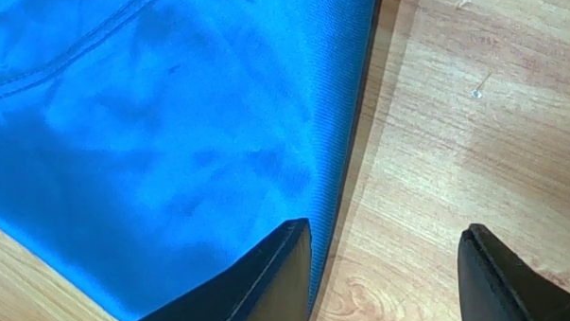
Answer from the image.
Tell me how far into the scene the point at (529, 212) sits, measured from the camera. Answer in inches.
6.8 inches
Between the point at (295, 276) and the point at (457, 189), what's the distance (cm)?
7.9 centimetres
